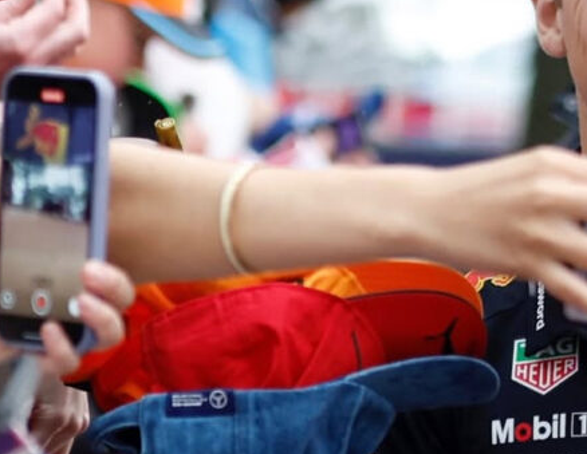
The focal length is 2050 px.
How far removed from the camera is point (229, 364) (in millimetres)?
2685

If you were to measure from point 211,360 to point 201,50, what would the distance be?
3.10 m

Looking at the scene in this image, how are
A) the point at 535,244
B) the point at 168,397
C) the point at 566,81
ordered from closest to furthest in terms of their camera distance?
the point at 535,244, the point at 168,397, the point at 566,81

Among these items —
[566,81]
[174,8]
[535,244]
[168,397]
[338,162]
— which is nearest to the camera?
[535,244]

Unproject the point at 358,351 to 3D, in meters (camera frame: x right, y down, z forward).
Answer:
(0.09, 0.16, 2.68)

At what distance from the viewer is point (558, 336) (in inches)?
119

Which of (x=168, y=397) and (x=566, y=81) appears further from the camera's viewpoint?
(x=566, y=81)

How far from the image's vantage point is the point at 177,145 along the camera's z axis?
2.97 metres

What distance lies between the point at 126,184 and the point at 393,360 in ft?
2.15

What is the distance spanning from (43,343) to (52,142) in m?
0.22

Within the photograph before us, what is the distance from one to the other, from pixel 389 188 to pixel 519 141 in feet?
30.9

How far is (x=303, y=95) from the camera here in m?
13.3

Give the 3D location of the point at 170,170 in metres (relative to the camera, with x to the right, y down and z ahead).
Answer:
(-0.13, -0.06, 2.22)

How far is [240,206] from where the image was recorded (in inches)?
85.4

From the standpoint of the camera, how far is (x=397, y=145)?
13.0 meters

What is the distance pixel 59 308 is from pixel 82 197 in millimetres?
129

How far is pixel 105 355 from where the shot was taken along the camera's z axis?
2720 mm

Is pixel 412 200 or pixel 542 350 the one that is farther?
pixel 542 350

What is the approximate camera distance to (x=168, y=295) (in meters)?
2.76

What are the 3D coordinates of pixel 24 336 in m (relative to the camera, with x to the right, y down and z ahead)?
(-0.29, 0.12, 2.23)

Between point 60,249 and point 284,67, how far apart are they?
12391 mm

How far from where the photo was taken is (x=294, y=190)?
2146 millimetres

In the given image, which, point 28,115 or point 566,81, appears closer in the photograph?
point 28,115
